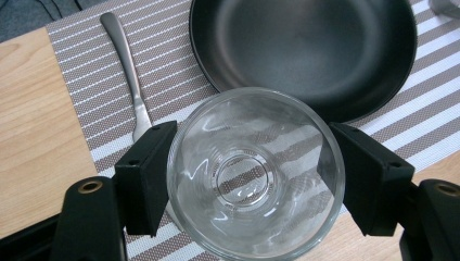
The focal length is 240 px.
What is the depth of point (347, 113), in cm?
20.0
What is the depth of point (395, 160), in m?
0.072
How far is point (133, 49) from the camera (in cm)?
24.0
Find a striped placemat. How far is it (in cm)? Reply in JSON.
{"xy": [414, 125], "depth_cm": 22.2}
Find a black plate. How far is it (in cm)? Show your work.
Position in the image: (324, 51)
Opposite edges: (199, 60), (412, 60)
Apparent span = 412 − 199 = 213 px
True span ≈ 19.2 cm
Distance from the camera = focal length × true span ÷ apparent span = 240 × 19.2 ÷ 213 = 21.6 cm
